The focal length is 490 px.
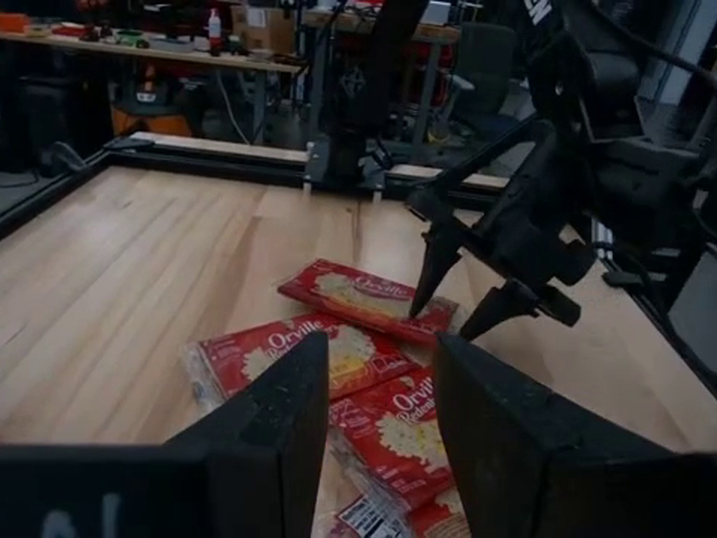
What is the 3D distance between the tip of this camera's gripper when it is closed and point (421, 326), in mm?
333

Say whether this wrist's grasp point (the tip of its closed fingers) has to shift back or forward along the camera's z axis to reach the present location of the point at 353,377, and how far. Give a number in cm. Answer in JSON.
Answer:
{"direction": "forward", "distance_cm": 27.9}

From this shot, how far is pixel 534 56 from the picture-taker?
0.41 meters

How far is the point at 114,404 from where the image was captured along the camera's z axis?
13.62 inches

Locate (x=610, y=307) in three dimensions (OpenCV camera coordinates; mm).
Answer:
(288, 44, 559)

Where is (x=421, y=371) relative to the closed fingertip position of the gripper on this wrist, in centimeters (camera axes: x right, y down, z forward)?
(4.6, 6.6, 29.6)

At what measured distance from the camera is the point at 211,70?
3255 millimetres

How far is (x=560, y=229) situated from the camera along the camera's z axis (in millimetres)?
413

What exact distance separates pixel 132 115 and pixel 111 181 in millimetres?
2547

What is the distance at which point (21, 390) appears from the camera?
1.127ft

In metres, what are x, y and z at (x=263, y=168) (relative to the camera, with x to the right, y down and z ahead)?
(-0.153, -0.162, 0.777)

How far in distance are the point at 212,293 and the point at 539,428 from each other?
0.46 meters

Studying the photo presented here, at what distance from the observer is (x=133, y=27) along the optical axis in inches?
127.55

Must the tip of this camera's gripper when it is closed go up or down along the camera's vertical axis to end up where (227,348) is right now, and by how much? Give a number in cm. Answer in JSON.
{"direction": "down", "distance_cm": 4.6}

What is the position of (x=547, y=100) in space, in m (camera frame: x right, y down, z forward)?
(0.155, -0.138, 0.401)

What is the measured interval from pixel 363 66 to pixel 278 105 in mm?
3143

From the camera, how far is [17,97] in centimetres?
269.5

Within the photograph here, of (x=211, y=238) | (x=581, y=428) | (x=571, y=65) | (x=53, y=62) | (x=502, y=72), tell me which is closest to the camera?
(x=581, y=428)

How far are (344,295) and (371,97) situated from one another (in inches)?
12.58

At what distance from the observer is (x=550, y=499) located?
5.9cm

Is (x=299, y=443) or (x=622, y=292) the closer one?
(x=299, y=443)

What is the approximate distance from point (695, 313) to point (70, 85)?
3.47 m

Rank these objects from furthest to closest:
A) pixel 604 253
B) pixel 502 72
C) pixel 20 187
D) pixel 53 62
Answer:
1. pixel 502 72
2. pixel 53 62
3. pixel 20 187
4. pixel 604 253

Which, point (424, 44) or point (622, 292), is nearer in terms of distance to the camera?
point (622, 292)

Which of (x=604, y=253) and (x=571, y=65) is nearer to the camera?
(x=571, y=65)

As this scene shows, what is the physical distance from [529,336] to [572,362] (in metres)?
0.05

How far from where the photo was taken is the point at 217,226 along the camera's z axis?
2.024ft
